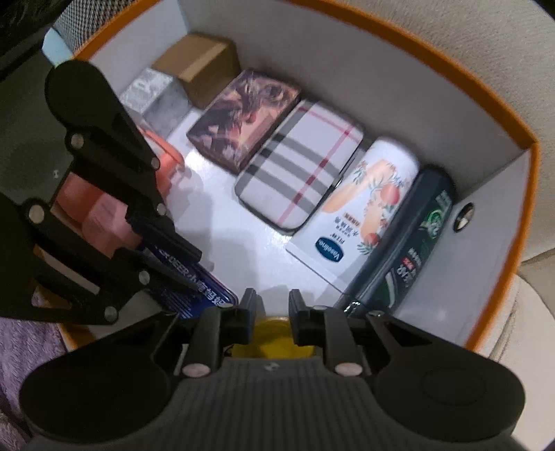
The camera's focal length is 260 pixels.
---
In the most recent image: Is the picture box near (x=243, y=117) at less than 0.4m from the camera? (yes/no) yes
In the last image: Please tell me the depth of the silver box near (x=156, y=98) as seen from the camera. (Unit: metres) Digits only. 0.185
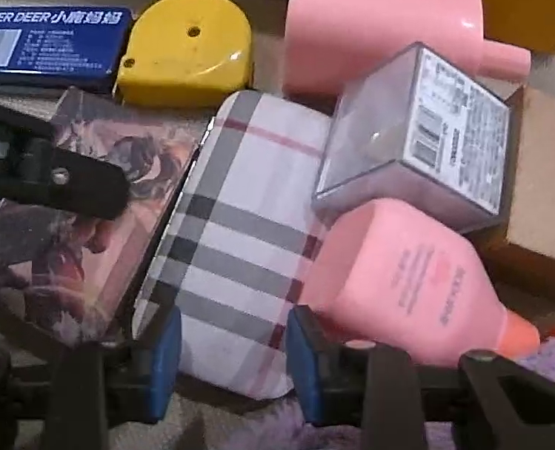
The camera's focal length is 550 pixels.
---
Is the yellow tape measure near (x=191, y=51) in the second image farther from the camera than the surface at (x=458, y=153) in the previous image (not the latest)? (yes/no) yes
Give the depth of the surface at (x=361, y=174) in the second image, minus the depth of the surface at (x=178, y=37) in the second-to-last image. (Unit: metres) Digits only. -0.038
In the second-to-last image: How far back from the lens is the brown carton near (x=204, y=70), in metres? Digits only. 0.189
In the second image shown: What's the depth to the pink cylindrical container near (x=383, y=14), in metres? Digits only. 0.177
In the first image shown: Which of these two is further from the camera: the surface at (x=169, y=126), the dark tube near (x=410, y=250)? surface at (x=169, y=126)
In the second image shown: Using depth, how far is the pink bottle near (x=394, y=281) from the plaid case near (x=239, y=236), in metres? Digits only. 0.052
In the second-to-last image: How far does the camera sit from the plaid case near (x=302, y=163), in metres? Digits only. 0.186
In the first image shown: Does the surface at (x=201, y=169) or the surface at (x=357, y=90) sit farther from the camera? surface at (x=201, y=169)
